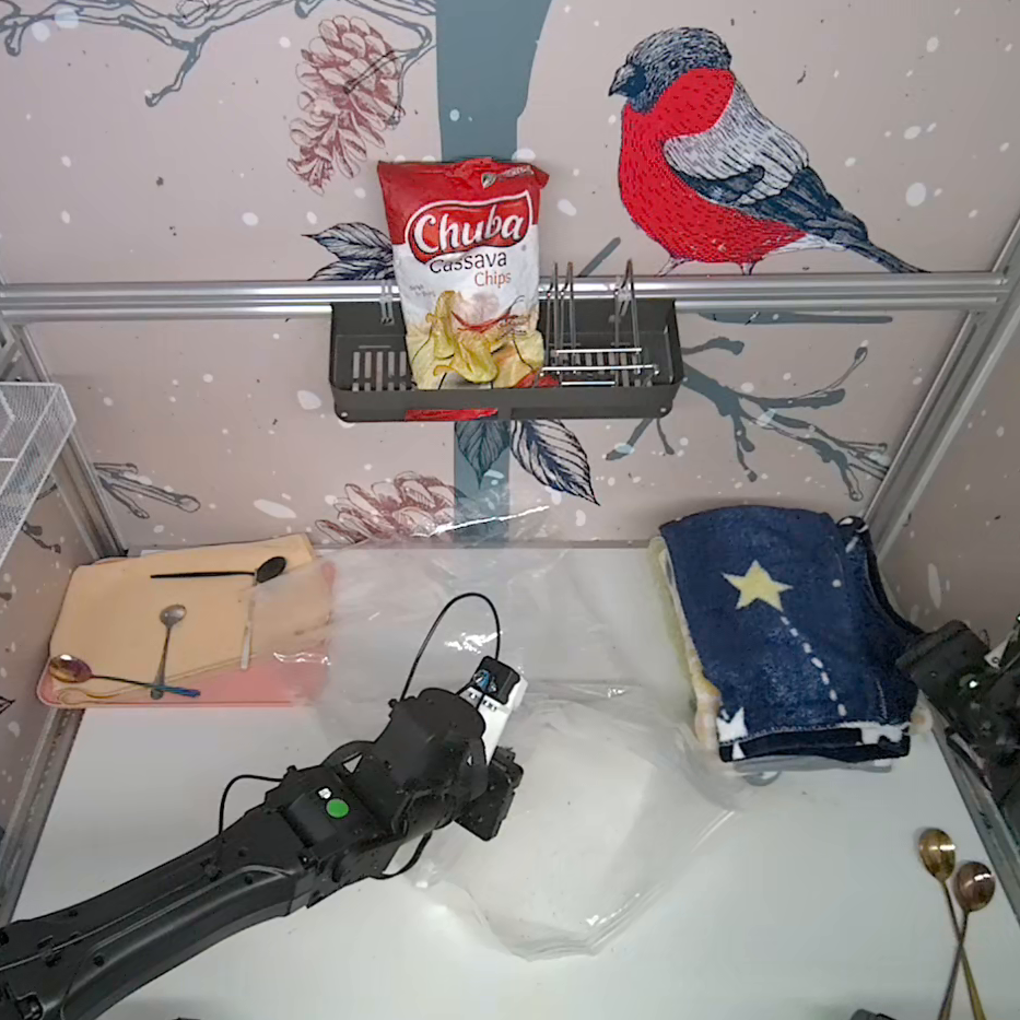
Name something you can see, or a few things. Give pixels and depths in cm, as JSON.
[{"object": "red Chuba chips bag", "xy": [466, 256], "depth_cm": 83.1}, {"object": "pink tray", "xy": [238, 620], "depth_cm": 114.6}, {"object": "silver white-handled spoon", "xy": [254, 587], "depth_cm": 116.6}, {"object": "gold spoon pair", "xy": [936, 850], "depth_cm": 89.9}, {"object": "beige wooden cutting board", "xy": [243, 600], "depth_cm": 116.7}, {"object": "black spoon", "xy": [269, 569], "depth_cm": 120.3}]
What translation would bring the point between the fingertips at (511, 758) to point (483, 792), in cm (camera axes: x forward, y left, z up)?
-9.6, 3.1, -1.2
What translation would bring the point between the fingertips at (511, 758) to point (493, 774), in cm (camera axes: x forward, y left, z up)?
-10.2, 2.2, 0.5
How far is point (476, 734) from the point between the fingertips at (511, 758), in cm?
20.5
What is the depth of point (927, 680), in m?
0.727
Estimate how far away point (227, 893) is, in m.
0.489
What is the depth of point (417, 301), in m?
0.878
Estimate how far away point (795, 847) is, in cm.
91.1
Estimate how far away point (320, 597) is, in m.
1.176
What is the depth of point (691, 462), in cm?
119.6
